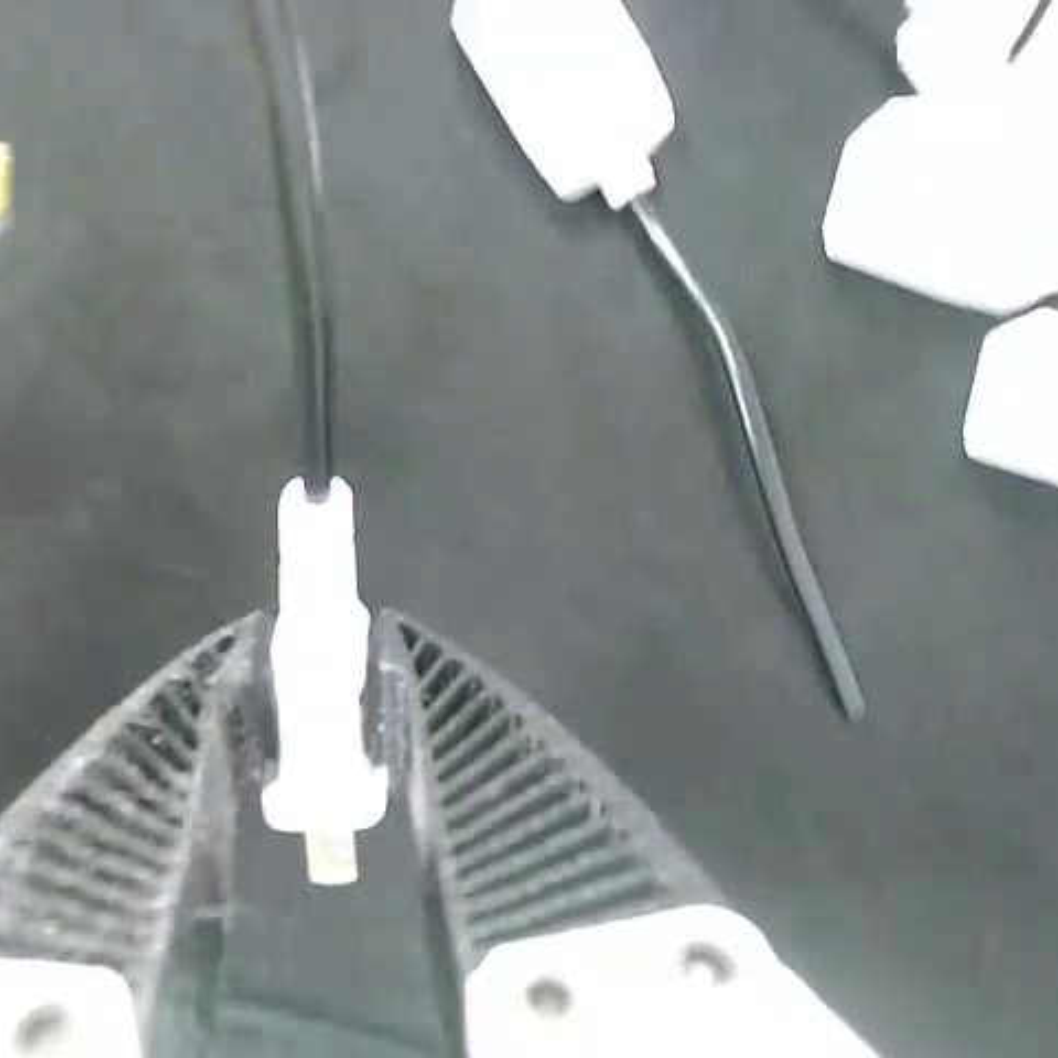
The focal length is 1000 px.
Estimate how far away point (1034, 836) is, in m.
0.226
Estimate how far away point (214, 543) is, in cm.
22.5
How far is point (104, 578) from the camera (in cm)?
22.3
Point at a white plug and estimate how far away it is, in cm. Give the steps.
Pixel: (567, 67)
Endpoints: (508, 122), (644, 41)
Size in pixels = sqrt((644 - 508)**2 + (122 - 41)**2) = 158 px
Physical size ~ 3.4 cm
Distance = focal length * physical size / size in pixels = 1000 * 3.4 / 158 = 21.5 cm
